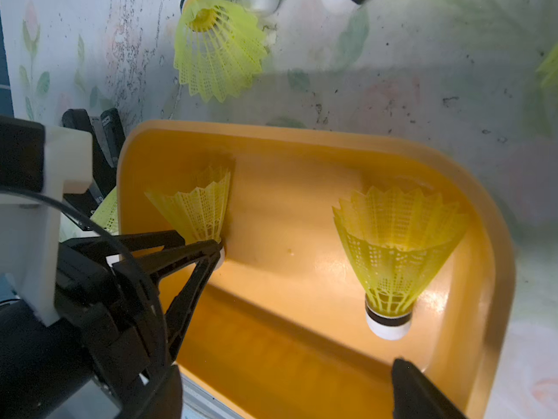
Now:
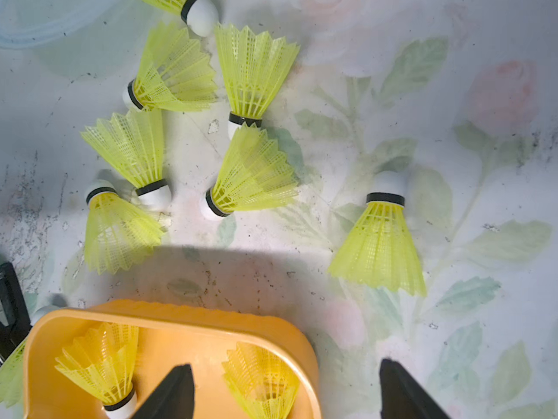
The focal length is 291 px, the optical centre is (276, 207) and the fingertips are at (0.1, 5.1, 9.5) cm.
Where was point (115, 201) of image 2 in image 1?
[208, 4]
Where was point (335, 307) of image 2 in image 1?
[527, 154]
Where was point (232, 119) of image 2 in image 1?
out of view
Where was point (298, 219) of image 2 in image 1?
[483, 1]
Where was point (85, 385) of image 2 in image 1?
[171, 217]
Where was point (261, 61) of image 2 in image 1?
out of view
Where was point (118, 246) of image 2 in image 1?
[211, 71]
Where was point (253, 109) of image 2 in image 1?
out of view
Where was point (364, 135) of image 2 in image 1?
out of view
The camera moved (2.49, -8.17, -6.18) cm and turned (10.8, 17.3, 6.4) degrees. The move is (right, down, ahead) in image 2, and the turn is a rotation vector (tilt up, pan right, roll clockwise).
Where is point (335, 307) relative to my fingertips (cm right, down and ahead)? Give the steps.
In image 1: (527, 154)
Lens distortion: small, but non-square pixels can throw off triangulation
Depth by eye ~ 23.9 cm
Right of the camera ~ 4.9 cm
Down from the camera ~ 7.6 cm
Offset = (right, down, depth) - fingertips = (4.9, 7.6, 23.9) - (0.1, 5.1, 9.5) = (4.8, 2.5, 14.4) cm
Between the fingers? no
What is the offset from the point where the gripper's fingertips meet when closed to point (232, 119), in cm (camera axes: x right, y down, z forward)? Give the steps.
In image 1: out of view, so can't triangulate
Depth by eye ~ 23.3 cm
Right of the camera ~ -3.5 cm
Down from the camera ~ -6.6 cm
Offset = (right, down, depth) - fingertips = (-3.5, -6.6, 23.3) - (0.1, 5.1, 9.5) = (-3.6, -11.7, 13.8) cm
Between the fingers? no
